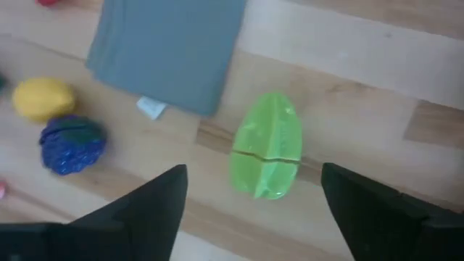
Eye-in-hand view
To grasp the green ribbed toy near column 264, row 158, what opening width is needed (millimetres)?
Probably around 48 millimetres.
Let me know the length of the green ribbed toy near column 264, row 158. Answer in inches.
About 3.0 inches.
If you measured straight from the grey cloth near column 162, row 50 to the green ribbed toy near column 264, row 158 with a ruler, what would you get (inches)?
4.8 inches or so.
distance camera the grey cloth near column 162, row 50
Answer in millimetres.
192 millimetres.
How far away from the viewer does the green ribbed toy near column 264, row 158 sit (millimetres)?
I'd say 162 millimetres.
